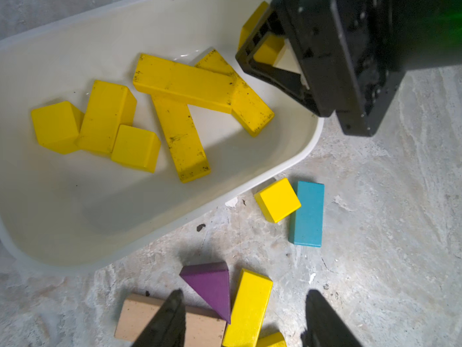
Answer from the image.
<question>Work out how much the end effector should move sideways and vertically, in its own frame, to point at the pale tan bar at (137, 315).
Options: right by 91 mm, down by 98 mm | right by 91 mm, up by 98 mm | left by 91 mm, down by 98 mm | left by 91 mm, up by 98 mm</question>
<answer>left by 91 mm, down by 98 mm</answer>
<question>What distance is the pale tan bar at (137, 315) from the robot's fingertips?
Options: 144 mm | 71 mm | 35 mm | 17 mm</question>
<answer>144 mm</answer>
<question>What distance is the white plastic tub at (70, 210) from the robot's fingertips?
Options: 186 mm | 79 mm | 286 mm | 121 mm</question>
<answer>186 mm</answer>
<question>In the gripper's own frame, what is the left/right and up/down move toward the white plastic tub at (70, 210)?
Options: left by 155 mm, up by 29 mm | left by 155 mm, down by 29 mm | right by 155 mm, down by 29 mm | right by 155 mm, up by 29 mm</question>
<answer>left by 155 mm, down by 29 mm</answer>
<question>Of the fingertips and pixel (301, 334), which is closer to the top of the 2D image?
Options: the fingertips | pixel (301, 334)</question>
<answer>the fingertips</answer>
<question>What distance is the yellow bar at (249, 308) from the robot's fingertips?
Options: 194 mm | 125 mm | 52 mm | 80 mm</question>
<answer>125 mm</answer>
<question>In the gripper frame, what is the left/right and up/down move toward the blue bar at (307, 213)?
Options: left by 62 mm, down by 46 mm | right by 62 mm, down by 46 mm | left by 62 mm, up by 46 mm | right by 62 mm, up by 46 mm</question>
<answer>right by 62 mm, down by 46 mm</answer>
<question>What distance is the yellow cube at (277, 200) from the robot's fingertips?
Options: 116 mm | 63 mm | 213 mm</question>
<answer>116 mm</answer>
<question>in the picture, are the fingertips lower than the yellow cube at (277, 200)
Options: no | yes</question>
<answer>yes</answer>
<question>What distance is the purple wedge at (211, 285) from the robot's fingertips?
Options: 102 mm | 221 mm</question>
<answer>102 mm</answer>
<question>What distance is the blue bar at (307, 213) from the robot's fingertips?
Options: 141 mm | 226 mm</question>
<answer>141 mm</answer>
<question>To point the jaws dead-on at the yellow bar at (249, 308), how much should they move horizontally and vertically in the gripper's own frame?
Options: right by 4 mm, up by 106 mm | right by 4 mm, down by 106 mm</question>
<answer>right by 4 mm, down by 106 mm</answer>
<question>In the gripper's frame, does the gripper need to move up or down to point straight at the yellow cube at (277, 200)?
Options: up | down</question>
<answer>down</answer>
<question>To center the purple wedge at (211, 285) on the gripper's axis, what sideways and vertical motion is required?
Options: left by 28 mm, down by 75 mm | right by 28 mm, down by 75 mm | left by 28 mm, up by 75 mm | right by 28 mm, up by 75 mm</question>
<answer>left by 28 mm, down by 75 mm</answer>
